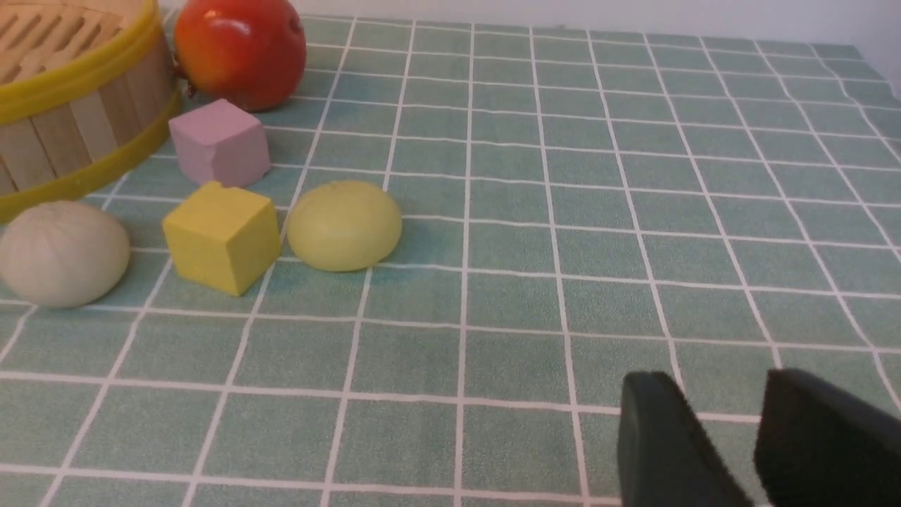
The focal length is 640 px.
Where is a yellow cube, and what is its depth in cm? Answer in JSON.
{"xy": [220, 227], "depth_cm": 28.6}
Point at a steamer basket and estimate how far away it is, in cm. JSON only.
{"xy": [89, 86], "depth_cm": 32.9}
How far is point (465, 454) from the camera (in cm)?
25.1
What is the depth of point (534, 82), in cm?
49.1
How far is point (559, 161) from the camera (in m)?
0.411
